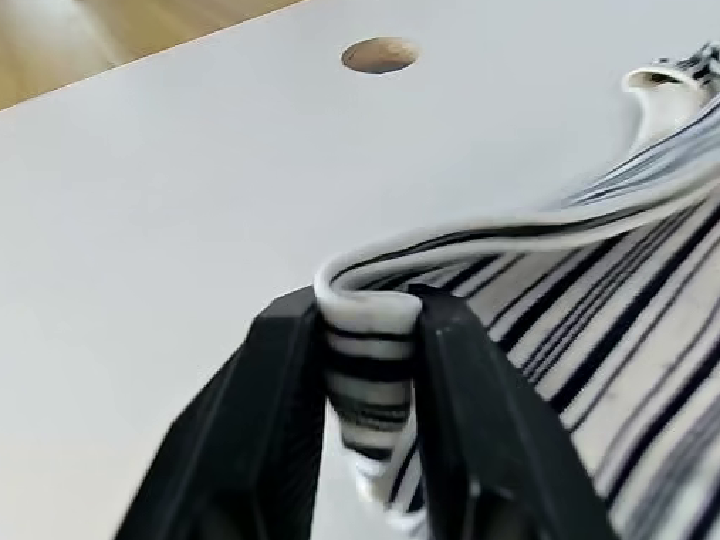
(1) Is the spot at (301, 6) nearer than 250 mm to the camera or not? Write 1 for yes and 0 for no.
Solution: 0
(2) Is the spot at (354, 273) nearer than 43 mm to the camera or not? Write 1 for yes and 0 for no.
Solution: 0
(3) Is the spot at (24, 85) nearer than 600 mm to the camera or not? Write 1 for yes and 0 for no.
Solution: 1
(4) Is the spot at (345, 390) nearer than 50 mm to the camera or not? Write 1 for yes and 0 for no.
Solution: 0
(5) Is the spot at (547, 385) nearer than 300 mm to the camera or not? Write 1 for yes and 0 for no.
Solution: 1
